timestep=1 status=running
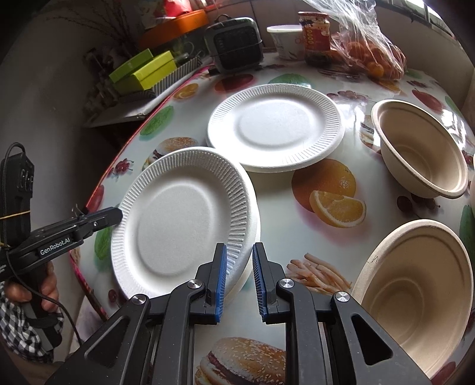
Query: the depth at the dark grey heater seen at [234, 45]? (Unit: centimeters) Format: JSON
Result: {"result_cm": 28}
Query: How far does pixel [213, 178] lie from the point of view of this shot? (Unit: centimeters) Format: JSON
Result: {"result_cm": 17}
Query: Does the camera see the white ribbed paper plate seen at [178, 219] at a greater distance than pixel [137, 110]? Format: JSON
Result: {"result": false}
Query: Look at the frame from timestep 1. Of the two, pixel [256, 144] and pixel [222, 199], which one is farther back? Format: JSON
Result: {"result": "pixel [256, 144]"}
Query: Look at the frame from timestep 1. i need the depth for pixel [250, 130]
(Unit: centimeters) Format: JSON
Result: {"result_cm": 22}
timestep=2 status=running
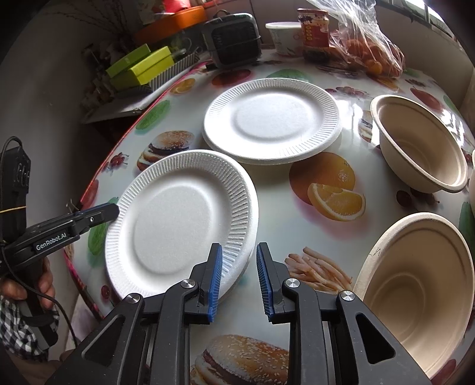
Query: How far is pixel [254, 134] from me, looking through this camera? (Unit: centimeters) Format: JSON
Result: {"result_cm": 20}
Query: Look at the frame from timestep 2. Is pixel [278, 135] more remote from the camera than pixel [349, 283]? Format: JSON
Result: {"result": true}
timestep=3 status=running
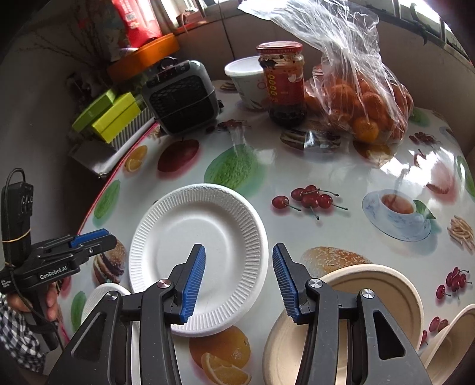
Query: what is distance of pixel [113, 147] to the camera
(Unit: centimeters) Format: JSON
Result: {"result_cm": 40}
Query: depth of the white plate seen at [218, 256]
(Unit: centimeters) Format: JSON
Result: {"result_cm": 19}
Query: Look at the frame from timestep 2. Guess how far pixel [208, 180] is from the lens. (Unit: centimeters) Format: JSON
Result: {"result_cm": 17}
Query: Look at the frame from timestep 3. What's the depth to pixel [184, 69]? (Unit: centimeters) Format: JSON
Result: {"result_cm": 22}
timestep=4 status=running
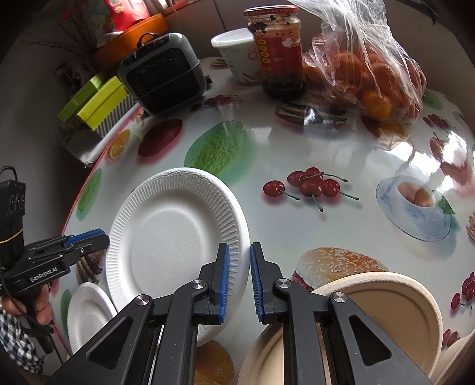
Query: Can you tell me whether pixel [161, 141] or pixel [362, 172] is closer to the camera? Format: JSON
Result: {"result": "pixel [362, 172]"}
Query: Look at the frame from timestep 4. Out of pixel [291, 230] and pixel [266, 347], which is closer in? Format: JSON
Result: {"result": "pixel [266, 347]"}
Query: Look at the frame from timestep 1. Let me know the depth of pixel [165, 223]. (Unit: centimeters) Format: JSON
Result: {"result_cm": 17}
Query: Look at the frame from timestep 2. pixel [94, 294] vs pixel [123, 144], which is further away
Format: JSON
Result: {"result": "pixel [123, 144]"}
